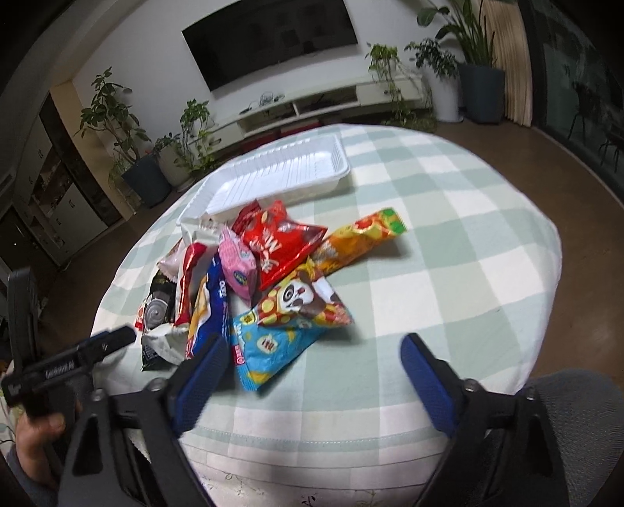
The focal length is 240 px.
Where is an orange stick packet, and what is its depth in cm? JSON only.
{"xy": [358, 239], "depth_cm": 20.5}
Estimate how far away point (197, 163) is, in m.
1.858
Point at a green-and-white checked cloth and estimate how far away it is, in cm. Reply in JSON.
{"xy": [460, 241], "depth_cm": 19.5}
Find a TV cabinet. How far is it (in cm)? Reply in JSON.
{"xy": [327, 101], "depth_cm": 163.6}
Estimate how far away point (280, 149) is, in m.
0.424
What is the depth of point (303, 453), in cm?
12.4
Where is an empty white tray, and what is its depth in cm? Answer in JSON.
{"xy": [273, 175], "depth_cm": 40.4}
